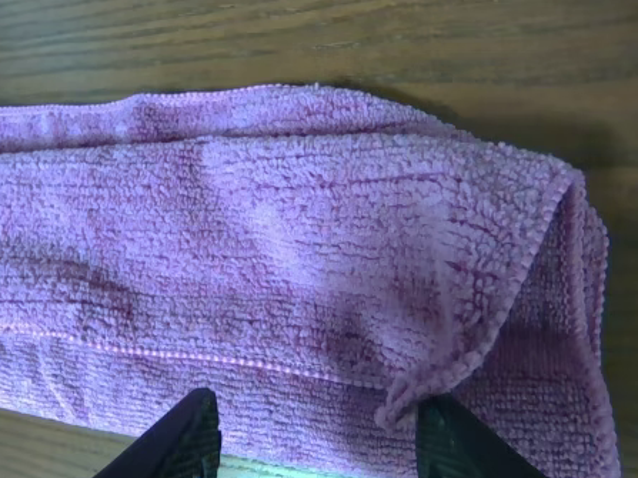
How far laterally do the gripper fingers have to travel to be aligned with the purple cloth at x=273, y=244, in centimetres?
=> left: 1.1
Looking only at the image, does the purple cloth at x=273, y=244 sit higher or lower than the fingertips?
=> higher
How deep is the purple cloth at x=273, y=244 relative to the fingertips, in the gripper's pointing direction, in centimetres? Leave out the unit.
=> 4.9
